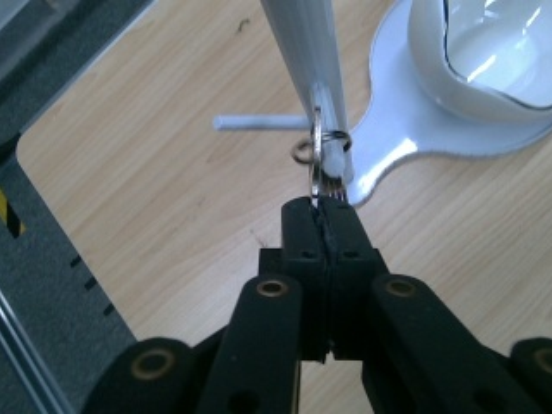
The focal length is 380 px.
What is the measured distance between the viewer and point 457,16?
0.971 ft

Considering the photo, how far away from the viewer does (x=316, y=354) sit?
8.2cm

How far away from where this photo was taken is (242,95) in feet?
1.195

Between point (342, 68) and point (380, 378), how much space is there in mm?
321

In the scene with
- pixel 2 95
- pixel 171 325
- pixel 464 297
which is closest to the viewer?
pixel 464 297

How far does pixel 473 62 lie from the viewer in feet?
0.999

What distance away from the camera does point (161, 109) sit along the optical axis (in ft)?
1.253

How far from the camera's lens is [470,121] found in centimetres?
30.1

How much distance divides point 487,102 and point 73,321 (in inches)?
46.03

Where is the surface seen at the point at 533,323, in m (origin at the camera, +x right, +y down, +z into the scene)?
(0.195, 0.088, 0.280)

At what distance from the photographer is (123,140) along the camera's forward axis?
387 mm

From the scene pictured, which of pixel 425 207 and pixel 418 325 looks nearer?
pixel 418 325

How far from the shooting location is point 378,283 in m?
0.074

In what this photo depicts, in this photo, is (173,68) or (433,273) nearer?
(433,273)

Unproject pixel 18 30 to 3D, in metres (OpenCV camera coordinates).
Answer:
(-0.829, -0.569, 1.194)

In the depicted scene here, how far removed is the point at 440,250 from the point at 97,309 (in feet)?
3.354

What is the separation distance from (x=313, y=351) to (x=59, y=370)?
4.064 feet
